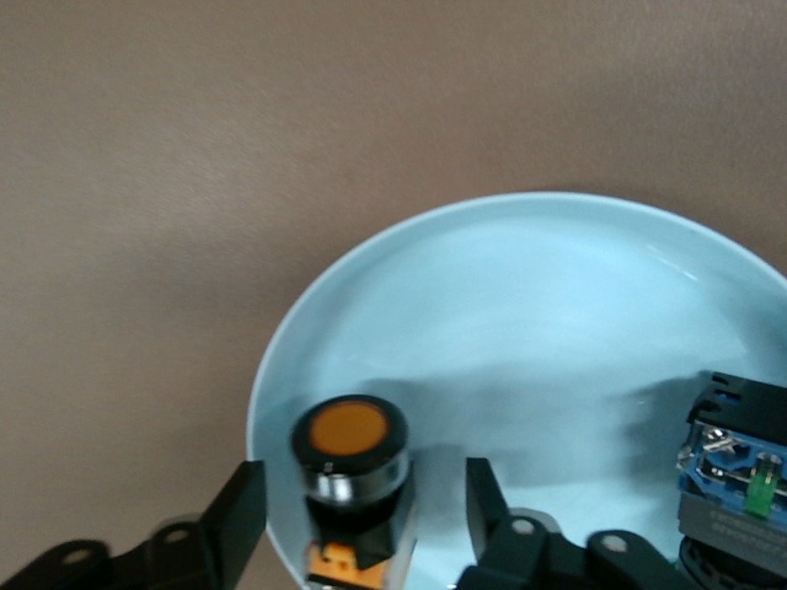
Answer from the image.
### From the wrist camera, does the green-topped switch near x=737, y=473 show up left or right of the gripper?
right

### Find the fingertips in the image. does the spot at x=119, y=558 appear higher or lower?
lower

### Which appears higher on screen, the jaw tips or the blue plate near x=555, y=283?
the blue plate near x=555, y=283

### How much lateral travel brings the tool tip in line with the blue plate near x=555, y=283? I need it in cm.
right by 5.8

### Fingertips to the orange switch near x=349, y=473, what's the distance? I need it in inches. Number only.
1.4

